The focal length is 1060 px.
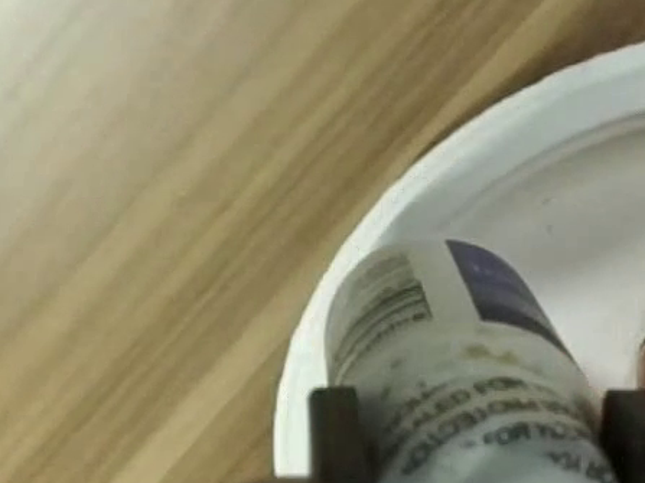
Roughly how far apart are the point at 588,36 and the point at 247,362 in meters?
0.122

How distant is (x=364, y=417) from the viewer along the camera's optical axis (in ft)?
0.562

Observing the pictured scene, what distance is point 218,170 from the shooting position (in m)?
0.271

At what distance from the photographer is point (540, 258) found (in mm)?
275

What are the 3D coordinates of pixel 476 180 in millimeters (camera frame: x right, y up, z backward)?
(36, 14, -251)

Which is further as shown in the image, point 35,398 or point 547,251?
point 35,398

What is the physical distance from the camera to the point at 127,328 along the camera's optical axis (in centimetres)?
28.8

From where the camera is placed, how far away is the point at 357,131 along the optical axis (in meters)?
0.266

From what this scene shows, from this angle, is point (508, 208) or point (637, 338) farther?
point (637, 338)

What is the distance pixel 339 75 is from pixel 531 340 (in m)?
0.105

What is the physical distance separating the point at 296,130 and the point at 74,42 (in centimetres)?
5.8

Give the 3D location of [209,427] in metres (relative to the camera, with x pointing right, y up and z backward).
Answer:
(-0.032, -0.054, -0.301)

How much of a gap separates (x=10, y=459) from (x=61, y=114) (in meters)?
0.107

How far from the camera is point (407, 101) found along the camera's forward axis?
10.35 inches

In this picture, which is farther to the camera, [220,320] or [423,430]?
[220,320]

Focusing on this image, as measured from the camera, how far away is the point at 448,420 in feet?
0.529

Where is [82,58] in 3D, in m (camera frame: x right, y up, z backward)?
(-0.059, 0.045, -0.260)

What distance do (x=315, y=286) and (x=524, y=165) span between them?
66 mm

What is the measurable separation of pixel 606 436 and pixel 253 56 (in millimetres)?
135

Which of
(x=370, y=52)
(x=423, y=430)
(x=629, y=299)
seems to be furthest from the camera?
(x=629, y=299)

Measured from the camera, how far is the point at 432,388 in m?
0.166

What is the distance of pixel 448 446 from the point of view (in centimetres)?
15.8

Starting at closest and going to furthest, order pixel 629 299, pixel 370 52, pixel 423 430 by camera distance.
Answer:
pixel 423 430 < pixel 370 52 < pixel 629 299
